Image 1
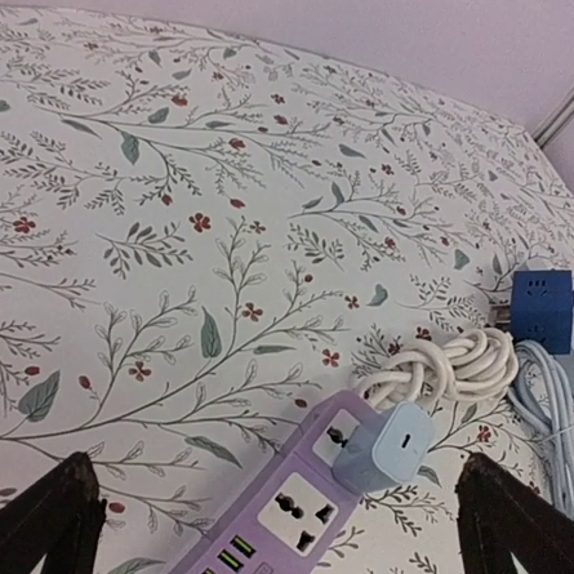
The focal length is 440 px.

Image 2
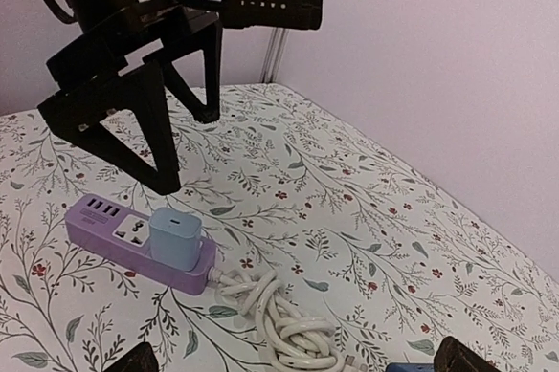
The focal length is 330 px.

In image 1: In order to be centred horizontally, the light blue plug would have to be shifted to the left.
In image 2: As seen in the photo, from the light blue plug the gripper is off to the right.
